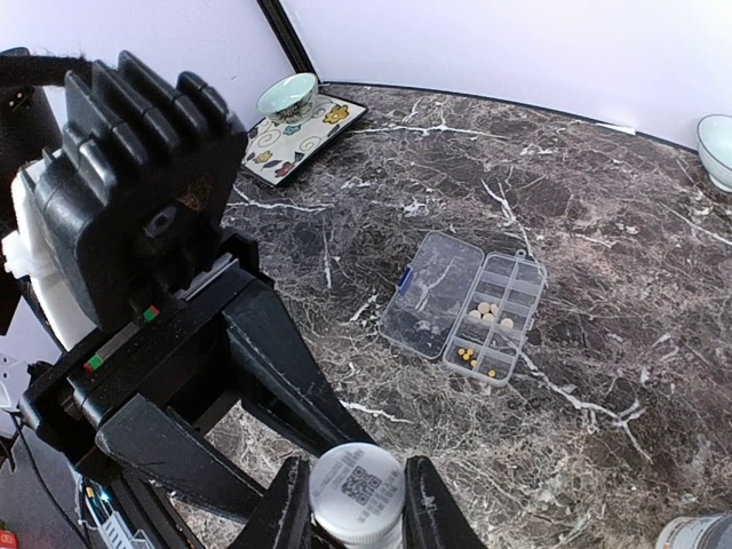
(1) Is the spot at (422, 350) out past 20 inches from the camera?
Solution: no
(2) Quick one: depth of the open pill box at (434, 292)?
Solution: 15.7 inches
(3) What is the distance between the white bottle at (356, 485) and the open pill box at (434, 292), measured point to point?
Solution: 12.7 inches
